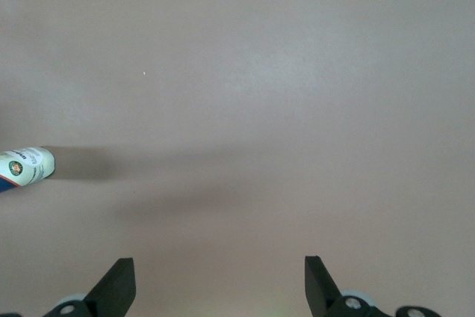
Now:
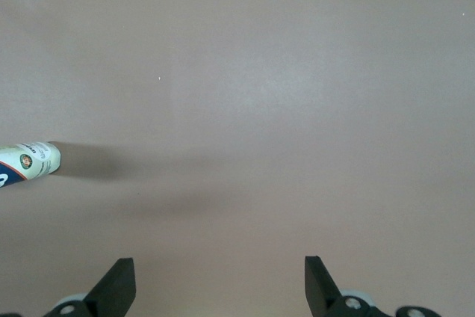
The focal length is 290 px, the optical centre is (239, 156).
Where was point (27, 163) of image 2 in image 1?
[17, 169]
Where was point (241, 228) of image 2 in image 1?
[241, 220]
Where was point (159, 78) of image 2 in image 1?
[144, 72]
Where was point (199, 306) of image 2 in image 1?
[205, 300]
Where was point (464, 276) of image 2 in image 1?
out of view
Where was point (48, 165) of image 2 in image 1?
[41, 170]
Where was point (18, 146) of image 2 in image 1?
[7, 153]
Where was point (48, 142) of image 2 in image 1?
[40, 147]
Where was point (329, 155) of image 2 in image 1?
[327, 138]
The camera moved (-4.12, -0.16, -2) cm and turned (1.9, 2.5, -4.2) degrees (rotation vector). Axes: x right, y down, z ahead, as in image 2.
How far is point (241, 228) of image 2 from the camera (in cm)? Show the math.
Same point in image 1: (241, 220)
Lens distortion: small
With the camera's turn undone = (241, 220) rotated by (-1.9, -2.5, 4.2) degrees = (223, 230)
Disparity in x = 223 - 241 = -18 px
Pixels from centre = 223 - 239 = -16 px
Depth = (focal length * move right - pixels from centre * move ahead) / disparity = (290 * (-4.12) - (-16) * (-2)) / (-18) = (-1194.8 - 32) / (-18) = -1226.8 / (-18) = 68.2 cm
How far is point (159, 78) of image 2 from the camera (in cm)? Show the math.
Same point in image 1: (144, 72)
Lens distortion: small
With the camera's turn undone = (144, 72) rotated by (-1.9, -2.5, 4.2) degrees = (137, 74)
Disparity in x = 137 - 159 = -22 px
Pixels from centre = 137 - 239 = -102 px
Depth = (focal length * move right - pixels from centre * move ahead) / disparity = (290 * (-4.12) - (-102) * (-2)) / (-22) = (-1194.8 - 204) / (-22) = -1398.8 / (-22) = 63.6 cm
